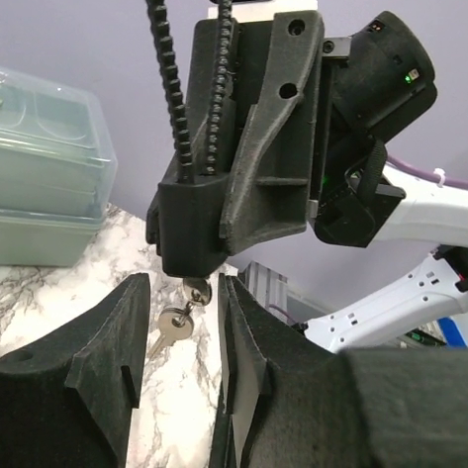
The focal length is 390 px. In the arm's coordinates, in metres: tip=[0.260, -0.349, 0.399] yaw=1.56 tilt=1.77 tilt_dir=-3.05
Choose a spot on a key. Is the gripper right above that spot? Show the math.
Key: at (174, 322)
Going straight down, the gripper lands at: (183, 284)
Gap right in the picture ≈ 0.002 m
Gap up in the picture ≈ -0.008 m
Picture right, in the arm's axes = (cos(yaw), sin(yaw)) = (cos(1.56), sin(1.56)) = (0.011, 1.000)
Picture up, in the arm's axes = (-sin(yaw), cos(yaw)) = (-1.000, 0.011)
Move = gap right × picture right + gap up × picture up = 0.002 × (0.011, 1.000) + (-0.008) × (-1.000, 0.011) = (0.008, 0.002) m
Target = tip + move = (0.260, -0.349) + (0.008, 0.002) = (0.268, -0.347) m
Length of the move = √(0.008² + 0.002²) = 0.008 m
Lined up (within 0.02 m)? 0.008 < 0.02, so yes
